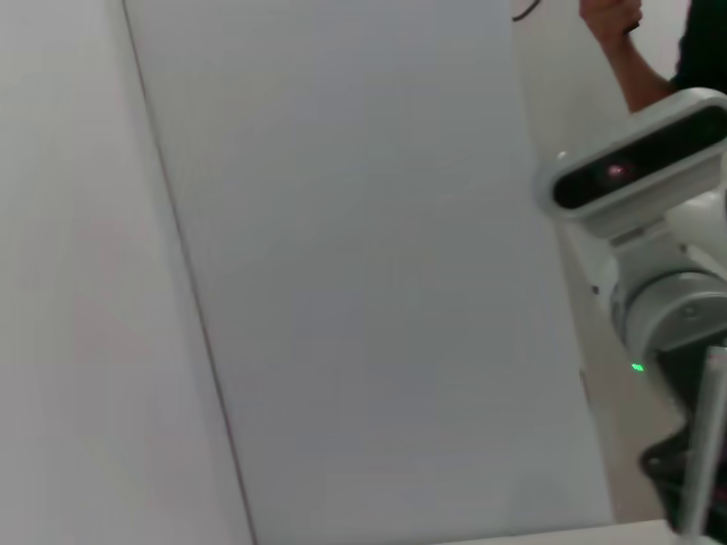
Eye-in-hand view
Q1. How far from the camera would you say the point at (520, 439) is (millimeters)? Tell me briefly.
A1. Somewhere near 731 mm.

Q2. how far away is the point at (19, 130) from the point at (373, 158)
Measure in millimeters. Tell me briefly.
A2. 330 mm or so.

Q3. how about the point at (124, 521), is it farther than 1300 mm from the camera
A3. No

